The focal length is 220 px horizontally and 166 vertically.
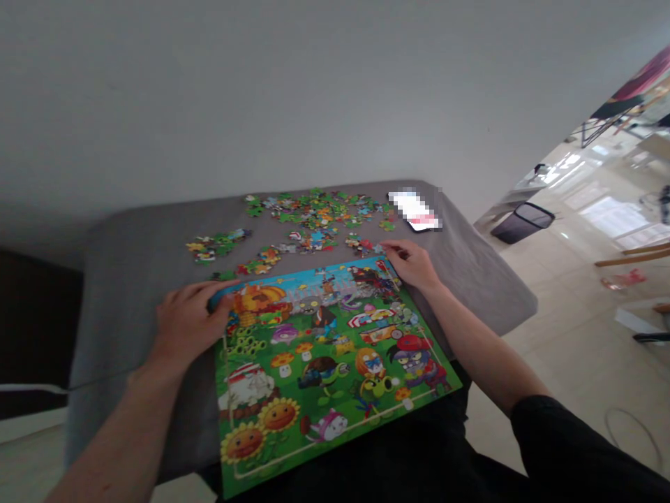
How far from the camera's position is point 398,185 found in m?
0.535

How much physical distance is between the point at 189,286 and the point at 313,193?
32.5 cm

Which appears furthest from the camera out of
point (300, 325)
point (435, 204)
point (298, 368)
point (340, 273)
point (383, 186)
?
point (383, 186)

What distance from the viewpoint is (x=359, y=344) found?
0.330 meters

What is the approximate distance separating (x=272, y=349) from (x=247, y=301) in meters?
0.101

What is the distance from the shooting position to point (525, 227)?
110.9 centimetres

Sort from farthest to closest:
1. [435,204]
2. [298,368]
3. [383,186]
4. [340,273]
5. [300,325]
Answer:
[383,186]
[435,204]
[340,273]
[300,325]
[298,368]

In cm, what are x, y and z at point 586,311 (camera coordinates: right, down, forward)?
(135.2, 43.8, 96.8)

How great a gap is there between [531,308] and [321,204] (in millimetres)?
508

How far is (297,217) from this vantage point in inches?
18.84

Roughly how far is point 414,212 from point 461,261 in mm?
182

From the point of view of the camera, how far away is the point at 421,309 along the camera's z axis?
1.187 ft

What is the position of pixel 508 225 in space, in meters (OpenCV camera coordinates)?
(1.031, -0.208, 1.163)

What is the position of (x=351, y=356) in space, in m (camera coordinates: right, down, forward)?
(0.025, 0.200, 0.319)

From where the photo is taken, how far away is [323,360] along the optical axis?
31.7 cm

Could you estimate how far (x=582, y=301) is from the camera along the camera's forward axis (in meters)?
0.995

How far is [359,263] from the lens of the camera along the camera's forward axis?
1.379ft

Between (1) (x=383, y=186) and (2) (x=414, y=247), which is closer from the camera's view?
(2) (x=414, y=247)

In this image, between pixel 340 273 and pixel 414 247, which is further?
pixel 340 273

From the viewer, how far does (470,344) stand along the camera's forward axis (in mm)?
282

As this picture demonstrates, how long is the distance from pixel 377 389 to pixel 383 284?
0.647 feet

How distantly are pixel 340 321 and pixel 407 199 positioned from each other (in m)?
0.376

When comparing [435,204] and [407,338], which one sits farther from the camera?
[435,204]
